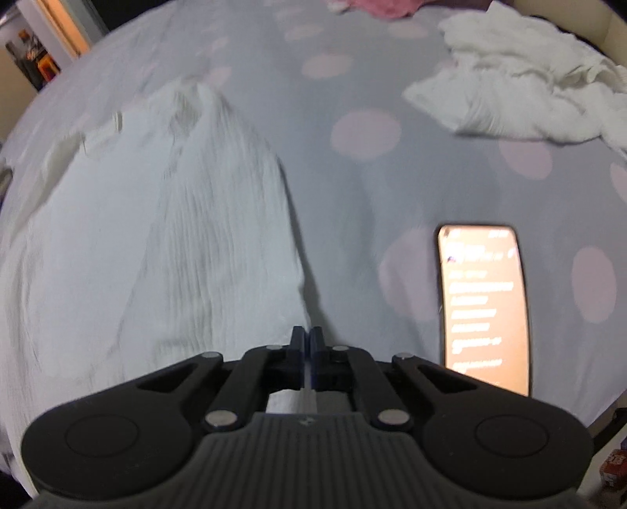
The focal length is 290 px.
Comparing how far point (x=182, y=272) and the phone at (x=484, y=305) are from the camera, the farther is point (x=182, y=272).
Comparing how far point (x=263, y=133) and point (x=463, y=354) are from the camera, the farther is point (x=263, y=133).
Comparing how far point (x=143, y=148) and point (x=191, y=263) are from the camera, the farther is point (x=143, y=148).
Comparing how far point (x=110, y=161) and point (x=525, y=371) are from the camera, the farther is point (x=110, y=161).
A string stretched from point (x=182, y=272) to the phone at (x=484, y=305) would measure 0.260 m.
